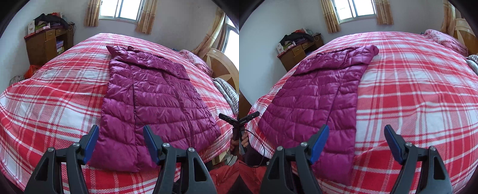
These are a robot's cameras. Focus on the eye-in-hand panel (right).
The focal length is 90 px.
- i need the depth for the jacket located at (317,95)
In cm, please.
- 25.4 cm
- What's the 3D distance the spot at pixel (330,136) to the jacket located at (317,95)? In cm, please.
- 14.2 cm
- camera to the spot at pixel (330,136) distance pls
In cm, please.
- 16.2 cm
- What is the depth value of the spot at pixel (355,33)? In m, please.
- 1.782 m
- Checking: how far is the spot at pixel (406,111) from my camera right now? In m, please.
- 0.166 m
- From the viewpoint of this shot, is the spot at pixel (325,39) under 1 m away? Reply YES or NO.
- NO
